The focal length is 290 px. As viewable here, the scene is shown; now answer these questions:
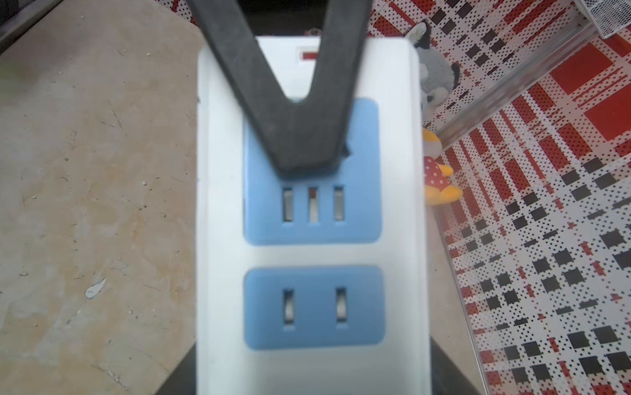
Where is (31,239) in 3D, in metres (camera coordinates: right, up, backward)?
(-0.229, -0.031, -0.230)

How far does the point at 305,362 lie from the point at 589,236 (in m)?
0.594

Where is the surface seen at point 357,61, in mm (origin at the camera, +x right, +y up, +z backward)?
(11, 32, -72)

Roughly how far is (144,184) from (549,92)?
0.727 m

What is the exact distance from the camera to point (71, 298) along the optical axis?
229 millimetres

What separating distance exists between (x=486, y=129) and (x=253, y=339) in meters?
0.751

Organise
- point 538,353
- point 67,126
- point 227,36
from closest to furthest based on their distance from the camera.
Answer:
1. point 227,36
2. point 67,126
3. point 538,353

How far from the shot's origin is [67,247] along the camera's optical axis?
242mm

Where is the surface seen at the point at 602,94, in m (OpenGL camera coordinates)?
(0.497, 0.167, -0.505)

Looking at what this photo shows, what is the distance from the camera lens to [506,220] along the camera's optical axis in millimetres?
585

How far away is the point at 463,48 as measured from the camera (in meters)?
0.581

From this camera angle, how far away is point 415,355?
0.069 m

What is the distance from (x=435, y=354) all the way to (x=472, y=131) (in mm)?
733

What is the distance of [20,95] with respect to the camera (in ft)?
0.894

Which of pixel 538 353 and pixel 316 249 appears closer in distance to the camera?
pixel 316 249

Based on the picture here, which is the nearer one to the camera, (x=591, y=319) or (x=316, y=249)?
(x=316, y=249)

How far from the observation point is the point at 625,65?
0.487m

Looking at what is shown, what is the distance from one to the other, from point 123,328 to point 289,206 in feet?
0.806

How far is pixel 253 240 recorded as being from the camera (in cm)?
7.2

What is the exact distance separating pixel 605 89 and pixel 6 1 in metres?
0.850

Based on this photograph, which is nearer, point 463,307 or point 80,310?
point 80,310

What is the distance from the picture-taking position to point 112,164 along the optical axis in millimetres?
295

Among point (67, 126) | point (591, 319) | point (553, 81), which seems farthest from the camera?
point (553, 81)
